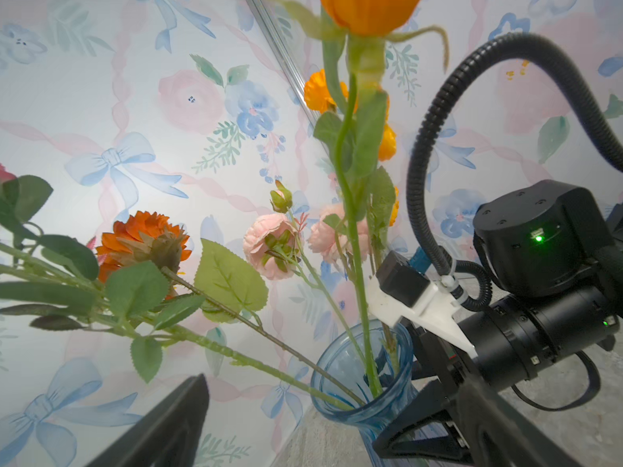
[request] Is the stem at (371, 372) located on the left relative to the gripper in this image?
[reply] No.
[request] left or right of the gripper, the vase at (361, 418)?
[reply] My answer: right.
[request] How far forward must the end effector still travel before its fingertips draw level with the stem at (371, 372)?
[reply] 11.2 centimeters in the pointing direction.
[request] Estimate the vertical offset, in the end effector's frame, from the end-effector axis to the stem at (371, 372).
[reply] Move 13.5 centimeters down.
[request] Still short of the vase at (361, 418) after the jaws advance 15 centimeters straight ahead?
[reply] No.
